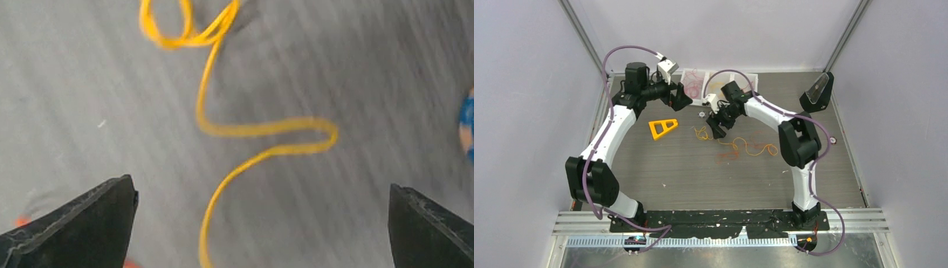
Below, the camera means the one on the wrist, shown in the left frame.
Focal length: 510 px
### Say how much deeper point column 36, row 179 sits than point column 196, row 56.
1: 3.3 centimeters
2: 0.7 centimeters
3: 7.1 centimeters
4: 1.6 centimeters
1

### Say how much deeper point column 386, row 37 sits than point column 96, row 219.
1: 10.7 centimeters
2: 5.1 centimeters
2

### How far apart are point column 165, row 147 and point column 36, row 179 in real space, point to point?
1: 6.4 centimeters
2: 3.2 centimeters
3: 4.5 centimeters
1

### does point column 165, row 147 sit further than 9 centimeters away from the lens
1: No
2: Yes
2

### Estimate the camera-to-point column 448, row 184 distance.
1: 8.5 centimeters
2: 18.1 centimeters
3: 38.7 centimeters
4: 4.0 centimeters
2

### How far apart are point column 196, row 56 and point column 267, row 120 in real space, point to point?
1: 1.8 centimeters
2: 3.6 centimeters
2

